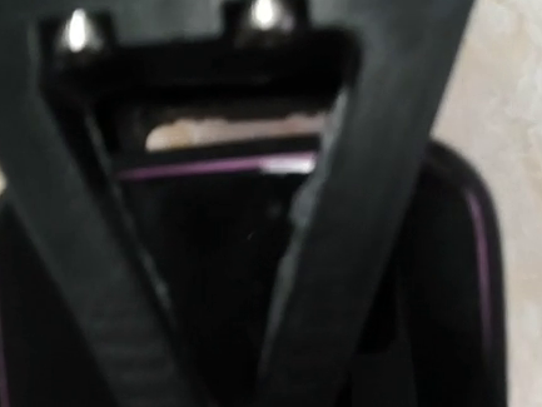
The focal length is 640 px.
(1) how far is the point at <3, 267> from the point at <510, 203> in real life
Use m.
Solution: Approx. 0.278 metres.
(2) Say the depth of the point at <512, 85>. Use m.
Solution: Approx. 0.345 metres.
(3) Which lies at a shorter distance from the camera: the point at <483, 357> or the point at <510, 203>?
Solution: The point at <483, 357>.
(4) How far does the camera sit from the point at <89, 199>? Use m.
Solution: Approx. 0.073 metres.
